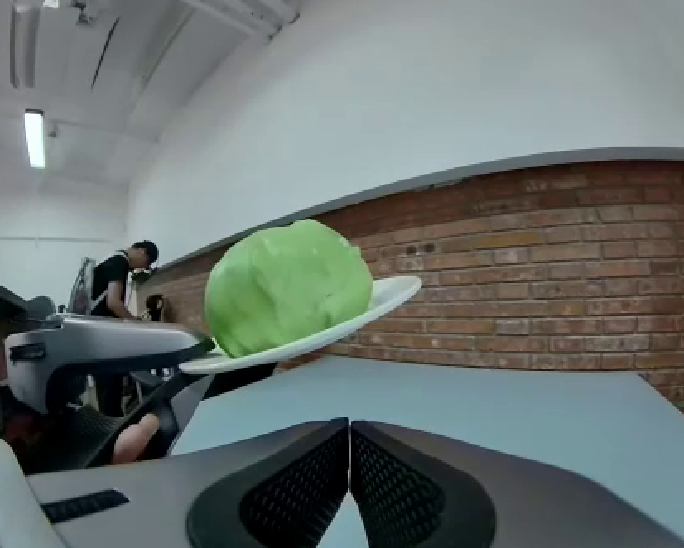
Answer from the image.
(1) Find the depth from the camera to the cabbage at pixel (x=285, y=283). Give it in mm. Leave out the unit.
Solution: 95
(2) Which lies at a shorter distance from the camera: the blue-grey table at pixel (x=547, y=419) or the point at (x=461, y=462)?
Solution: point at (x=461, y=462)
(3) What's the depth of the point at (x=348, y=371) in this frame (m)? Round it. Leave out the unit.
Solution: 0.85
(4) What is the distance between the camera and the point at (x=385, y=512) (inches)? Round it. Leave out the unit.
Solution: 3
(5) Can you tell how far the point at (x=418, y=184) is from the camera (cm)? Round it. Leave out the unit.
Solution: 83
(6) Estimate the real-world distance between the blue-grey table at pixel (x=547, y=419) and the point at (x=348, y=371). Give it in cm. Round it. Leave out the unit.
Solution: 63
